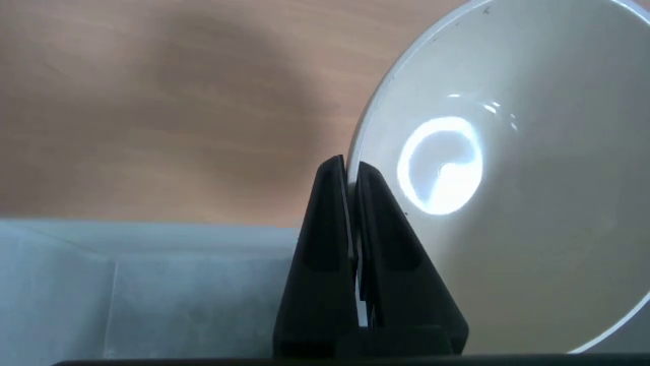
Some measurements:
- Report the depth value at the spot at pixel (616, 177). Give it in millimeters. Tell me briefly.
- The depth of the spot at pixel (616, 177) is 156 millimeters.
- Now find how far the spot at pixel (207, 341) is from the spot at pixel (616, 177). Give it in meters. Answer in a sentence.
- The direct distance between the spot at pixel (616, 177) and the spot at pixel (207, 341) works out to 0.945 meters.
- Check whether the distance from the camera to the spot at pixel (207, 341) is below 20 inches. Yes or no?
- no
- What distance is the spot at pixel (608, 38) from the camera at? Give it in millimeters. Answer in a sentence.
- The spot at pixel (608, 38) has a depth from the camera of 137 millimeters.
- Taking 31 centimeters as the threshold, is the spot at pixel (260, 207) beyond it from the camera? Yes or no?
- no
